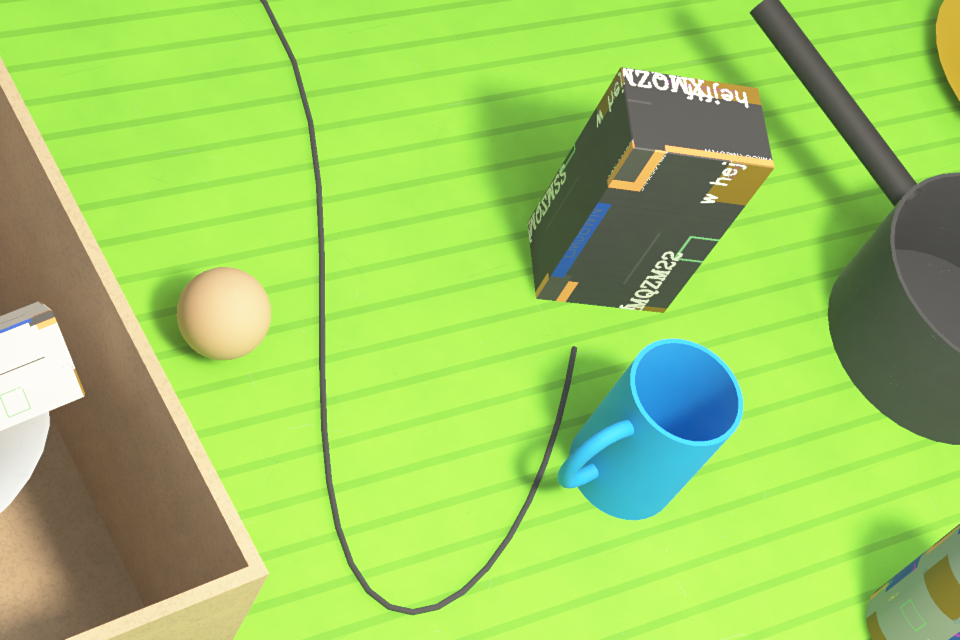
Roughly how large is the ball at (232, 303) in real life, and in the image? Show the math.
Physical size ≈ 5.5 cm
Endpoints: (190, 346), (256, 280)
Size in pixels = √((256 − 190)² + (346 − 280)²) = 93 px
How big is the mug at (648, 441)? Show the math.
Physical size ≈ 12.3 cm
Endpoints: (598, 507), (715, 355)
Size in pixels = √((715 − 598)² + (507 − 355)²) = 192 px
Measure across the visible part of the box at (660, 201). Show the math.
Physical size ≈ 11.2 cm
Endpoints: (572, 148), (720, 237)
Size in pixels = √((720 − 572)² + (237 − 148)²) = 173 px
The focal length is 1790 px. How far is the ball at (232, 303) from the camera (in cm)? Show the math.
Depth = focal length × physical size / size in pixels = 1790 × 5.5 / 93 = 105.9 cm
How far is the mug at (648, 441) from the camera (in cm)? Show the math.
Depth = focal length × physical size / size in pixels = 1790 × 12.3 / 192 = 114.7 cm
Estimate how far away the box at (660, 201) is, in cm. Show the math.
Depth = focal length × physical size / size in pixels = 1790 × 11.2 / 173 = 115.9 cm
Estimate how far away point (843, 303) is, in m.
1.257
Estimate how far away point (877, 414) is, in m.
1.246
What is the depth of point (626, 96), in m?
1.086
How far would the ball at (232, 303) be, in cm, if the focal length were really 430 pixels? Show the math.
Depth = focal length × physical size / size in pixels = 430 × 5.5 / 93 = 25.4 cm
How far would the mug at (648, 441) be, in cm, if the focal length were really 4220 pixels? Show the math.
Depth = focal length × physical size / size in pixels = 4220 × 12.3 / 192 = 270.3 cm
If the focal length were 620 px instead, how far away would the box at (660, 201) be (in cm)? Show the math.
Depth = focal length × physical size / size in pixels = 620 × 11.2 / 173 = 40.1 cm
